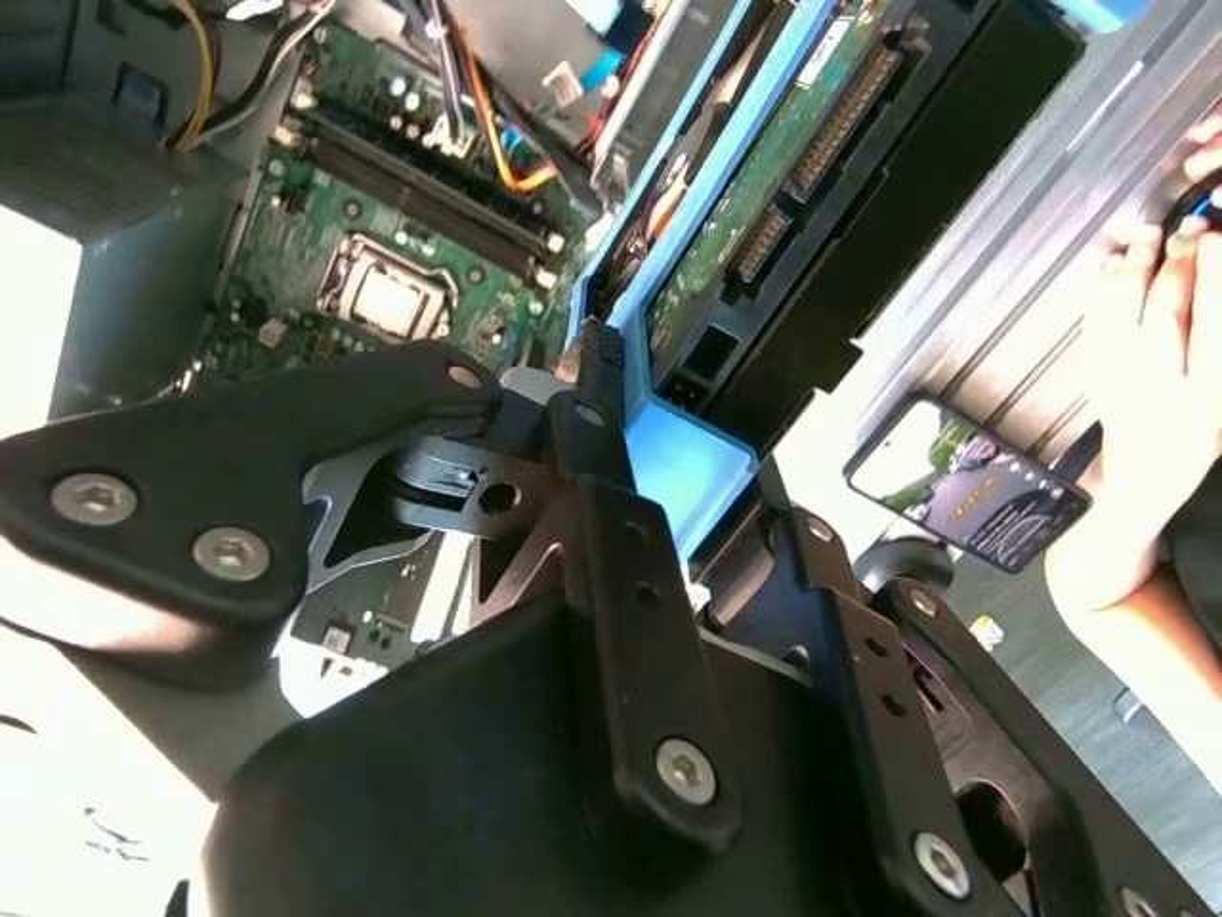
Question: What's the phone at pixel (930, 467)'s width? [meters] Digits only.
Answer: 0.079

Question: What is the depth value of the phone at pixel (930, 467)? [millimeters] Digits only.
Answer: 492

